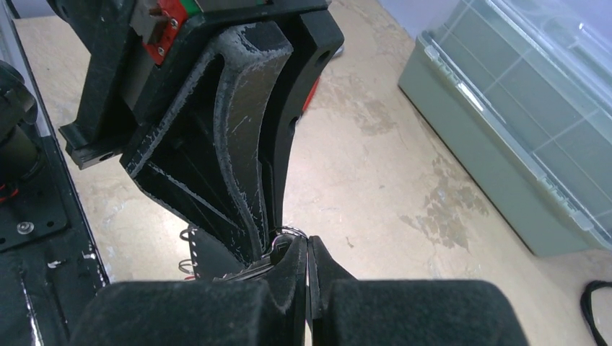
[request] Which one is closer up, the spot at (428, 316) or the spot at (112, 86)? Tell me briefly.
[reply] The spot at (428, 316) is closer.
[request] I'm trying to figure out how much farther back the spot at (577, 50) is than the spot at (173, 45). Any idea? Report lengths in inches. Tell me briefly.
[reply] Something like 14.1 inches.
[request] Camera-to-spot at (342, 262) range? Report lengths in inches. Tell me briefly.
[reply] Looks like 16.1 inches.
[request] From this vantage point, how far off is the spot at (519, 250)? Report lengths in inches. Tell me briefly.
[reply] Somewhere near 19.7 inches.
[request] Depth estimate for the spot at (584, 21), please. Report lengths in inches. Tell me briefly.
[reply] It's about 19.3 inches away.
